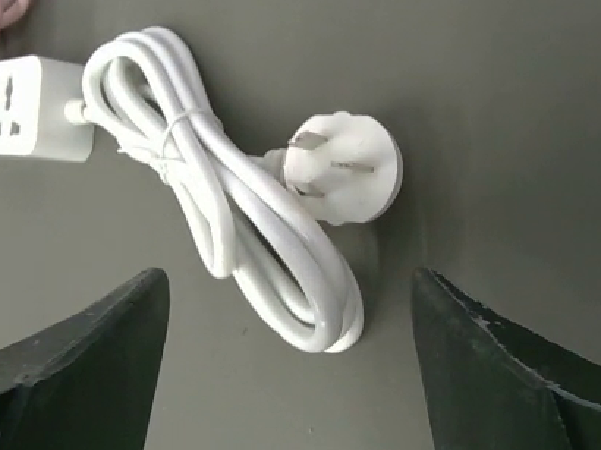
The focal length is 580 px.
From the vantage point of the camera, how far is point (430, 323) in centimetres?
13.0

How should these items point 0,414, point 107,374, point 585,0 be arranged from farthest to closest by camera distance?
point 585,0 → point 107,374 → point 0,414

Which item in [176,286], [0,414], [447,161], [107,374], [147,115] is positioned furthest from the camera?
[176,286]

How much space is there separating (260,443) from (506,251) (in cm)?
11.8

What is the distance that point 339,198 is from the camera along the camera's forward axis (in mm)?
166

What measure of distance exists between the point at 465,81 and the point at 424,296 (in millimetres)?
72

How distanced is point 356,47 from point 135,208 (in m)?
0.13

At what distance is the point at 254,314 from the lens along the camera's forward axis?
0.721 ft

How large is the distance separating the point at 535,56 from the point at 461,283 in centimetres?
6.8

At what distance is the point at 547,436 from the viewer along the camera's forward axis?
0.07m

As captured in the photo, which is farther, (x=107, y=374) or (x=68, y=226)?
(x=68, y=226)

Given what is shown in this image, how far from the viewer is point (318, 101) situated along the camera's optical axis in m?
0.20

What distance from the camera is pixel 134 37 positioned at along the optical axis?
0.24 m

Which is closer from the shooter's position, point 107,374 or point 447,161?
point 107,374

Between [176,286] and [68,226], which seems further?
[68,226]

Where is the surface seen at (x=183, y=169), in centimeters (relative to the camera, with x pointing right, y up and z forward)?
(-4.1, 2.0, 20.1)

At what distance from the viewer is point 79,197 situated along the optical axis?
29.6 cm

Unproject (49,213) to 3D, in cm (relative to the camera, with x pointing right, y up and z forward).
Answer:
(-13.8, 0.7, 31.4)

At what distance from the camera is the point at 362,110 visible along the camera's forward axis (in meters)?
0.19

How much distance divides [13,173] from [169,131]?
179 mm

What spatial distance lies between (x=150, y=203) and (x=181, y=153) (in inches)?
2.56

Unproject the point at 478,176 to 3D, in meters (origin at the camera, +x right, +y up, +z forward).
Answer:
(0.052, 0.014, 0.167)

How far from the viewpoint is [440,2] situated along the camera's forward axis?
0.574 feet
